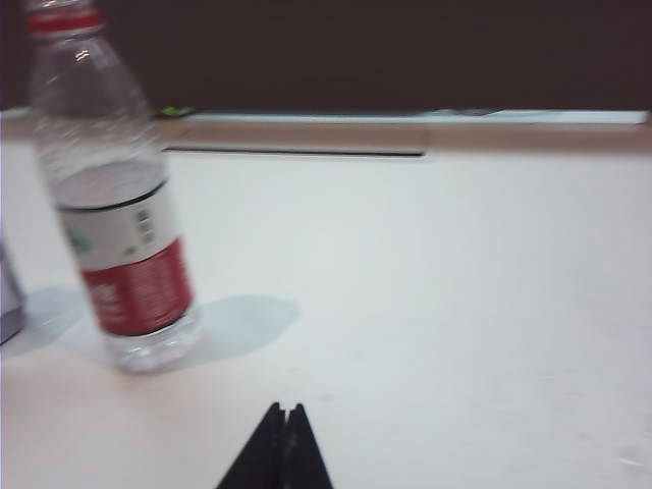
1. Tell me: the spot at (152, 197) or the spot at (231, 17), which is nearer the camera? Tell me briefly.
Going with the spot at (152, 197).
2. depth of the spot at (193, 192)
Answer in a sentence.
The spot at (193, 192) sits about 563 mm away.
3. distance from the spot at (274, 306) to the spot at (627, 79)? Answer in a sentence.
They're about 609 mm apart.
